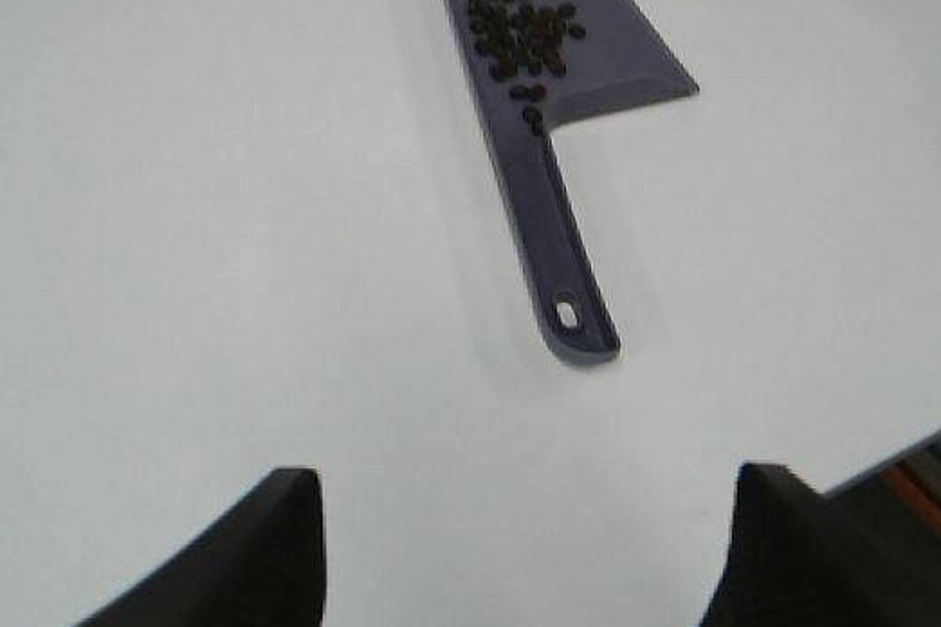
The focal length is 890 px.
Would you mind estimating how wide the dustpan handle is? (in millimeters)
The width of the dustpan handle is 30 millimetres.
